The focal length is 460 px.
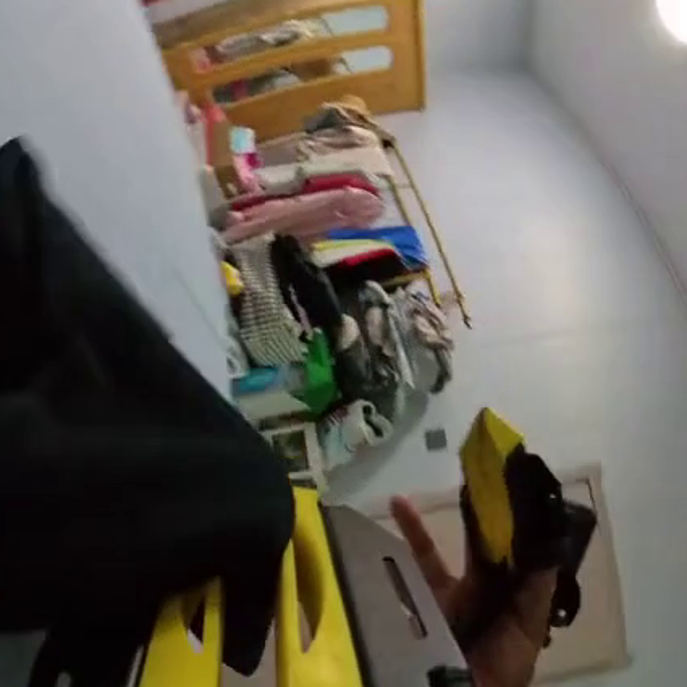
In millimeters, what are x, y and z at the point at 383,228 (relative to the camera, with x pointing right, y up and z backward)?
(219, 598, -2430)

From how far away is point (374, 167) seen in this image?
8.402ft

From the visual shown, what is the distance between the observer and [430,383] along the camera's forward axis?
213.0cm

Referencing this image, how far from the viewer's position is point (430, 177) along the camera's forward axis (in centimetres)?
309.2

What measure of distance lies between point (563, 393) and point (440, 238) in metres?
1.136

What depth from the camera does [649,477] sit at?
2159mm

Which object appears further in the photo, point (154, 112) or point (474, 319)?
point (474, 319)

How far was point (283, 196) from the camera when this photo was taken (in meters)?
2.377

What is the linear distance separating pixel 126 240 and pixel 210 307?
9.68 inches

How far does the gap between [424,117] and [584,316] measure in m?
1.860

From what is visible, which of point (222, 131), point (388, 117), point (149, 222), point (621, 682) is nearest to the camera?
point (149, 222)

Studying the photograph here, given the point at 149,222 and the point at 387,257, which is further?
the point at 387,257

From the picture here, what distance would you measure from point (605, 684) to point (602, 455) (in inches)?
45.59

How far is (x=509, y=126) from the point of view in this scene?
10.954ft

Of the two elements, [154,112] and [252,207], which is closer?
[154,112]

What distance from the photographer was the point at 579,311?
259.5cm

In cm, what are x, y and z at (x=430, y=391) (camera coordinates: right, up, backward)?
(41.9, -21.7, -219.7)

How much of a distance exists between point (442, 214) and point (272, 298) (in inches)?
67.63

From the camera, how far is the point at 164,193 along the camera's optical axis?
559 mm

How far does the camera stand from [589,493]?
213.8cm

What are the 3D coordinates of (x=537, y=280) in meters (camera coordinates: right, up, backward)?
(1.141, 0.419, -2.690)

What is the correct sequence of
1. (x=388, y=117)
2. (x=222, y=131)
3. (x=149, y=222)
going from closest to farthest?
1. (x=149, y=222)
2. (x=222, y=131)
3. (x=388, y=117)

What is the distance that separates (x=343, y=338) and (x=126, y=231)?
156.7cm
